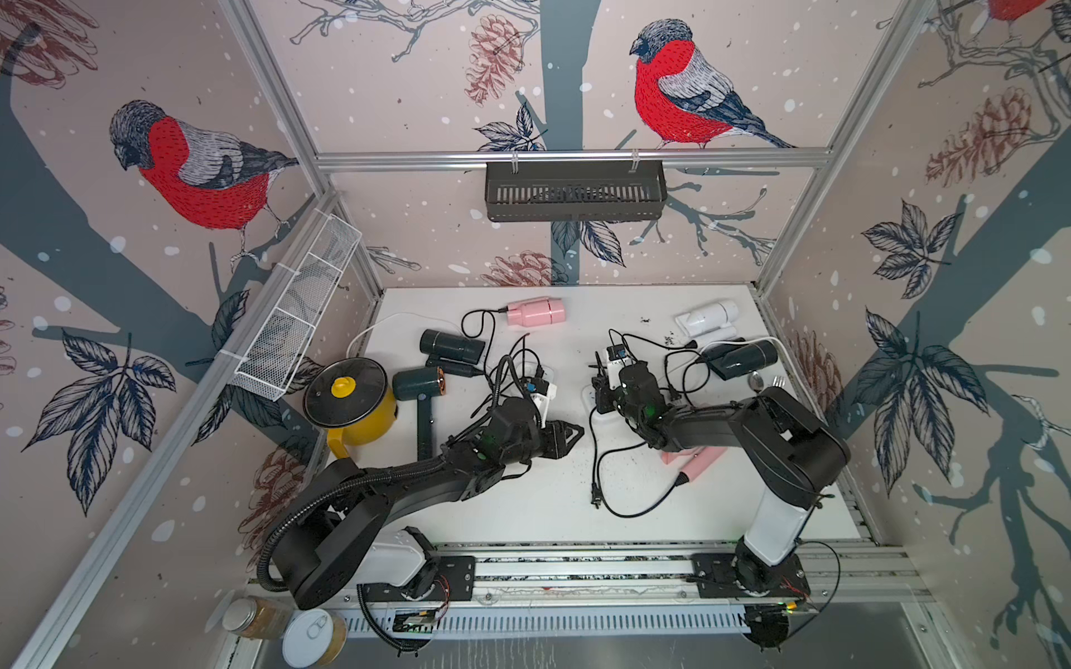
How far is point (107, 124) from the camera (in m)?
0.534
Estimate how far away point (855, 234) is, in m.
0.867
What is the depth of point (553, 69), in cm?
83.4
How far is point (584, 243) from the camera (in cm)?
117.3
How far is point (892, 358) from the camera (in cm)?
76.9
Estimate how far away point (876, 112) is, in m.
0.842
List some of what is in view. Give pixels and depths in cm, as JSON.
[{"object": "black cord of pink dryer", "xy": [501, 310], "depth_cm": 115.4}, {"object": "aluminium base rail", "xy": [463, 592], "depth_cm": 73.1}, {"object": "dark green folding hair dryer", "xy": [732, 360], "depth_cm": 100.6}, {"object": "green copper long hair dryer", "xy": [419, 385], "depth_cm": 94.9}, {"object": "yellow pot with glass lid", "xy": [351, 396], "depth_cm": 85.2}, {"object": "pink folding hair dryer", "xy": [531, 311], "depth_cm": 110.0}]
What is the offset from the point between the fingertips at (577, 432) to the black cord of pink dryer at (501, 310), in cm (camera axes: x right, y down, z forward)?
-19.1, -25.9, 32.5
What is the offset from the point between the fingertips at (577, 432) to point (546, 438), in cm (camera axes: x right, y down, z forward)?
-6.2, -1.2, -8.4
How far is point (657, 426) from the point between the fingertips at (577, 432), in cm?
18.2
